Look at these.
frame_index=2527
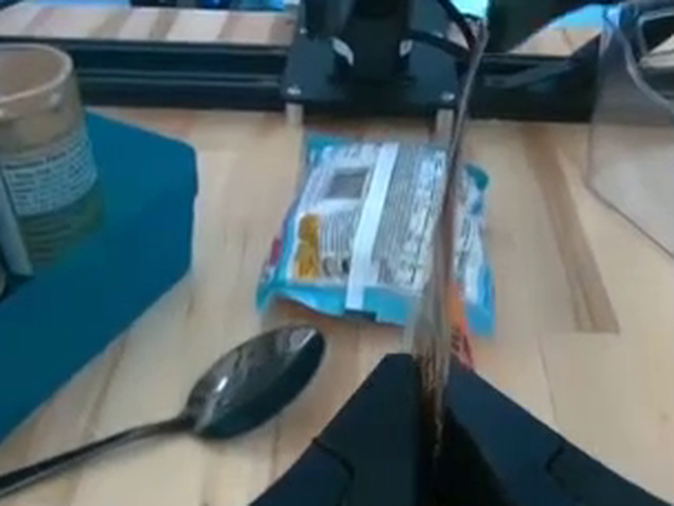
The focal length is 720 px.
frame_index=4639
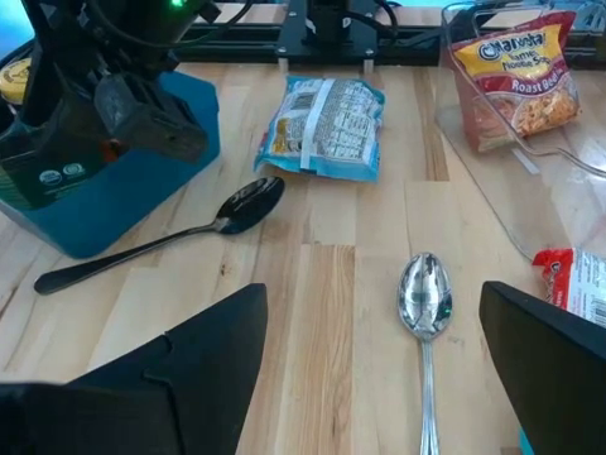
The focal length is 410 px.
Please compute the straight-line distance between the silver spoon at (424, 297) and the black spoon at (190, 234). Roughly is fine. I get 20 cm.
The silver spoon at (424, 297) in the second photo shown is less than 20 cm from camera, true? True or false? False
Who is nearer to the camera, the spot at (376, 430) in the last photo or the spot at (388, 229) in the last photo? The spot at (376, 430) in the last photo, it seems.
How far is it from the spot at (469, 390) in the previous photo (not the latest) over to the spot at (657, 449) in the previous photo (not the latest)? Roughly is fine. Looks like 26 cm.
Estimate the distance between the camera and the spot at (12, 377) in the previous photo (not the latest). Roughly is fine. The camera is 29 cm from the spot at (12, 377) in the previous photo (not the latest).
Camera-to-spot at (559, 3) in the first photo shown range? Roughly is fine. The camera is 17 cm from the spot at (559, 3) in the first photo shown.
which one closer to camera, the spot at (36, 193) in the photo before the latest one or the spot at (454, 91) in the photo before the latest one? The spot at (36, 193) in the photo before the latest one, by the look of it.
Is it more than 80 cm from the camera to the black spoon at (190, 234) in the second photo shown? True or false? False
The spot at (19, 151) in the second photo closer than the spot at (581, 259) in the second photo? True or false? False
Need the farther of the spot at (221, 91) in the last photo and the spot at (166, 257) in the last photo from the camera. The spot at (221, 91) in the last photo, it's more distant.
